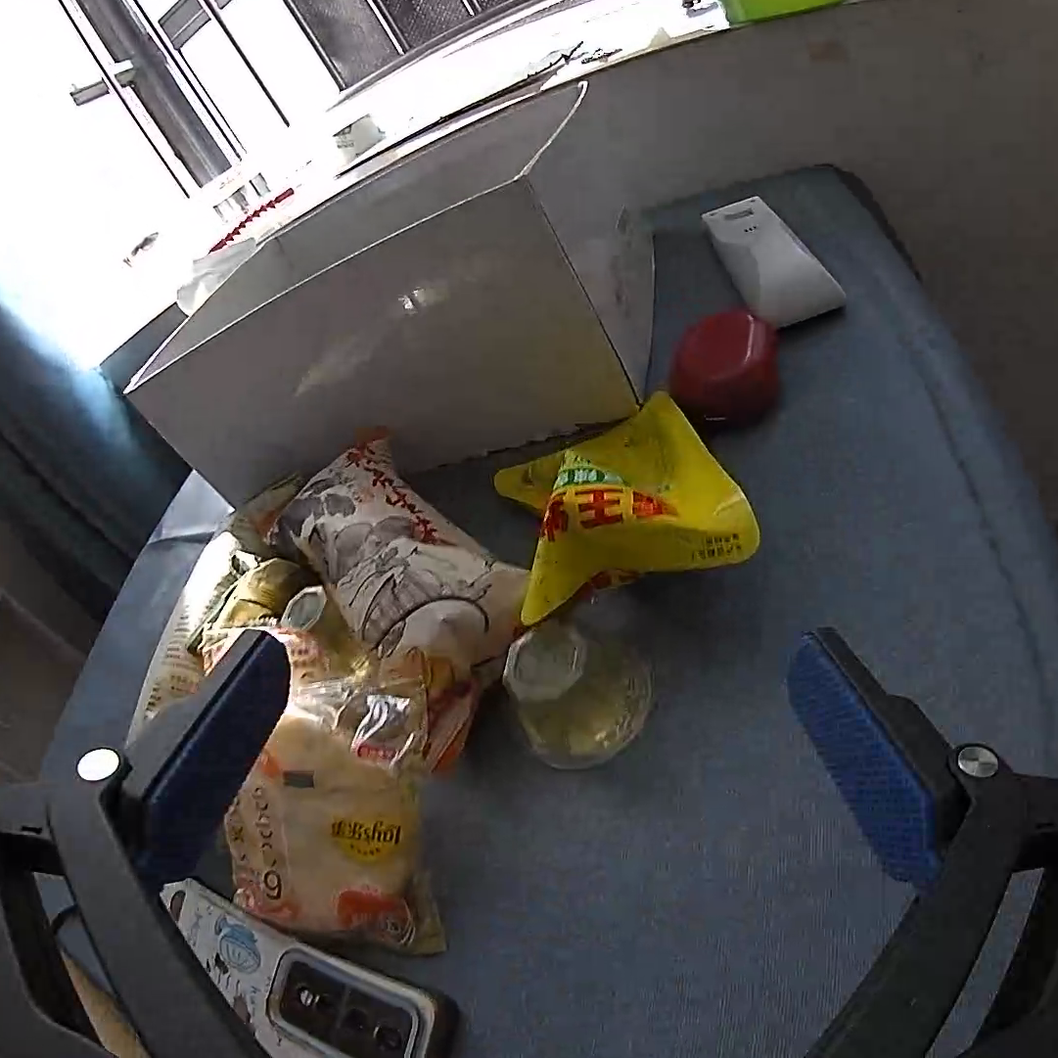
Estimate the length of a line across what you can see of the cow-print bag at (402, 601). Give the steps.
True size ≈ 5.4 cm
Opposite edges: (356, 635), (481, 545)
Apparent size = sqrt((481 - 356)^2 + (635 - 545)^2) = 154 px
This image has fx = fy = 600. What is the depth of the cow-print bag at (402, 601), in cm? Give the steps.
Depth = focal length * true size / apparent size = 600 * 5.4 / 154 = 21.0 cm
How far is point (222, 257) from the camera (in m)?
0.494
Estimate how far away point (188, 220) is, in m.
0.862
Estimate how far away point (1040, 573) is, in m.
0.131
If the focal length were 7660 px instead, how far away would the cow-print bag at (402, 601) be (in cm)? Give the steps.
Depth = focal length * true size / apparent size = 7660 * 5.4 / 154 = 268.6 cm
